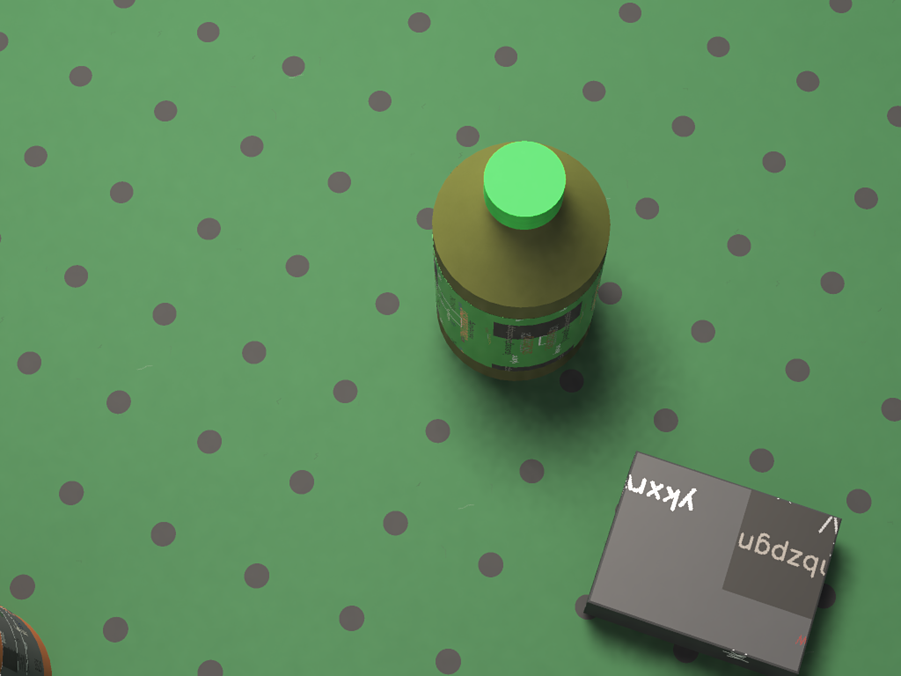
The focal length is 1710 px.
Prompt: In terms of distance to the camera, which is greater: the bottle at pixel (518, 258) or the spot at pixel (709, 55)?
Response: the spot at pixel (709, 55)

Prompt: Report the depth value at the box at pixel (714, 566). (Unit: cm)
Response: 70.0 cm

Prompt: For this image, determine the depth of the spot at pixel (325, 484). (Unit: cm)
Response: 74.2 cm

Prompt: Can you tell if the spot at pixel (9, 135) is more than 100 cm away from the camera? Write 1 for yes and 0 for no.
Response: 0

